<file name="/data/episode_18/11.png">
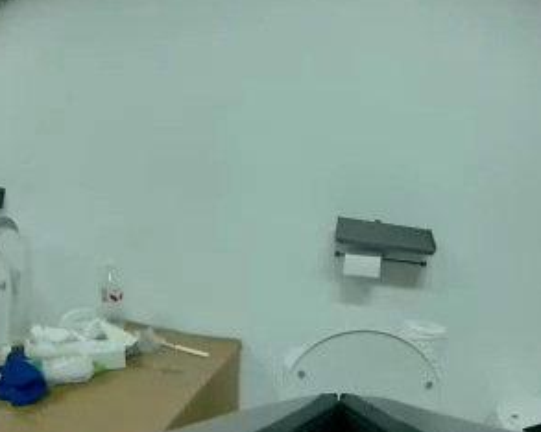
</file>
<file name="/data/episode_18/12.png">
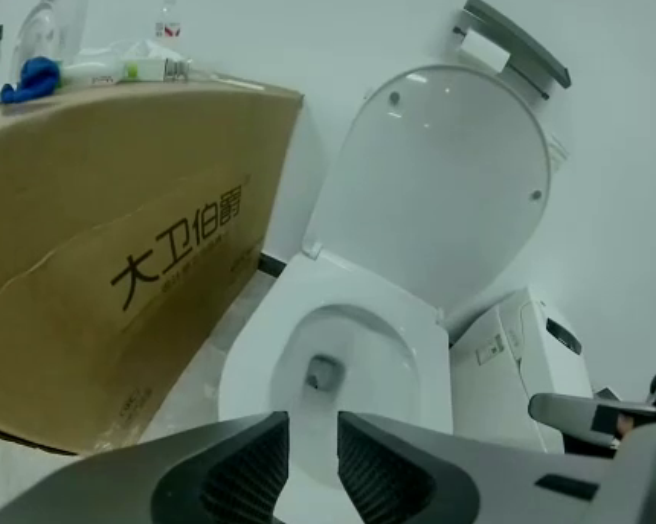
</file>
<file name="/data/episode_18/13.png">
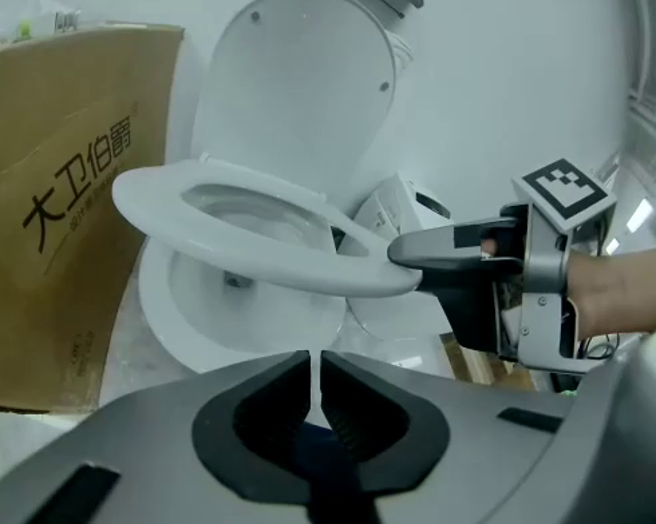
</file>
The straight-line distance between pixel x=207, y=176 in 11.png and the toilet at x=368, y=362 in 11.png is 71.7 centimetres.
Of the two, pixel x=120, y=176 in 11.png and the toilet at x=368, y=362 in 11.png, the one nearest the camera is the toilet at x=368, y=362 in 11.png.
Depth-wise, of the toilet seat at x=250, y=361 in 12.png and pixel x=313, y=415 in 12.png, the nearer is the toilet seat at x=250, y=361 in 12.png.
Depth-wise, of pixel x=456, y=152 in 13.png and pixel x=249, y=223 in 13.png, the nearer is pixel x=249, y=223 in 13.png.
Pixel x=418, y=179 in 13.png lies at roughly 91.1 centimetres from the camera.
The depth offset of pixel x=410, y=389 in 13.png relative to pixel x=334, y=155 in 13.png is -35.1 centimetres.
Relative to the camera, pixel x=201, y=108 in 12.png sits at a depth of 26.1 centimetres.
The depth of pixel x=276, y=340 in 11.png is 82.8 centimetres.
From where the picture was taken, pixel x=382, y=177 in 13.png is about 86.9 centimetres away.
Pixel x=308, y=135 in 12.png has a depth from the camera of 64.1 centimetres.
